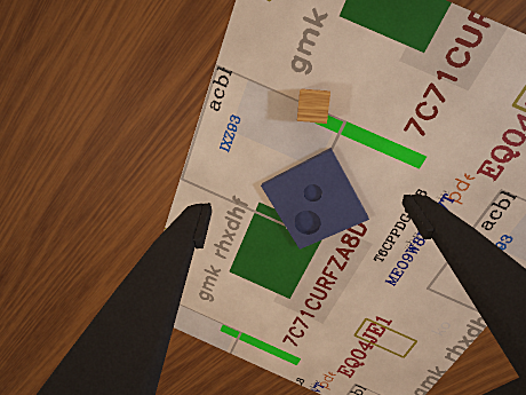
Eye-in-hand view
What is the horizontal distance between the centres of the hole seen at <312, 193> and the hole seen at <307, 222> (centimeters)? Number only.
3
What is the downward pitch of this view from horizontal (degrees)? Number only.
65
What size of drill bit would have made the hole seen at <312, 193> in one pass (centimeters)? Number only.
2
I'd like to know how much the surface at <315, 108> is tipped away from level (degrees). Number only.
0
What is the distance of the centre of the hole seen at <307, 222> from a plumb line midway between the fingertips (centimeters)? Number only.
10
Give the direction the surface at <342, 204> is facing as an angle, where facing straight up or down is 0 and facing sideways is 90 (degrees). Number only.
0
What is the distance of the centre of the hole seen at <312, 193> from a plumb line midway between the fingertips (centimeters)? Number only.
7
